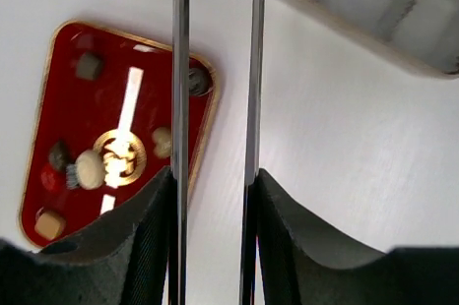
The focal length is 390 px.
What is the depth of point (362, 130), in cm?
33.2
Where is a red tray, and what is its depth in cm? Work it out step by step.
Location: (80, 110)
Edge pixels: (35, 129), (152, 151)
Apparent size = √((152 − 35)² + (151 − 129)²) = 119 px
Actual size ≈ 11.9 cm
Distance from the camera = focal length × actual size ÷ apparent size = 390 × 11.9 ÷ 119 = 39.0 cm
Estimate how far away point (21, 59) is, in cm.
38.7
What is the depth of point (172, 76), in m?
0.35
